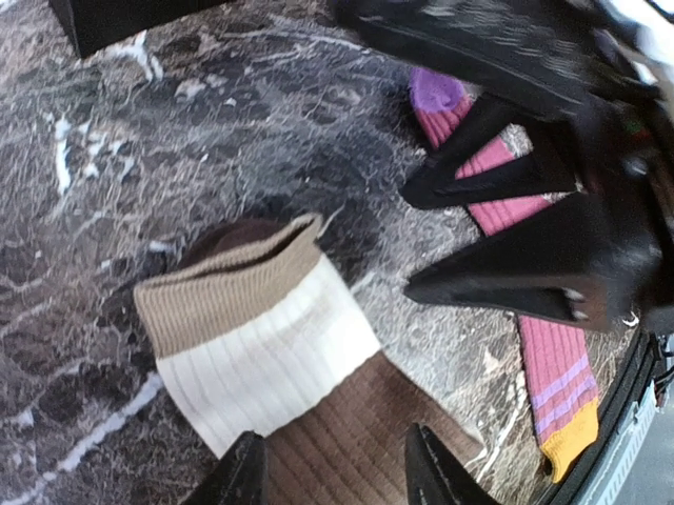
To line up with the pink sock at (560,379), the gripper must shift right.
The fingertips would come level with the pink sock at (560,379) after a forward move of 9 centimeters.
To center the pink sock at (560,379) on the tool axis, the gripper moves 16 centimeters right and 8 centimeters down.
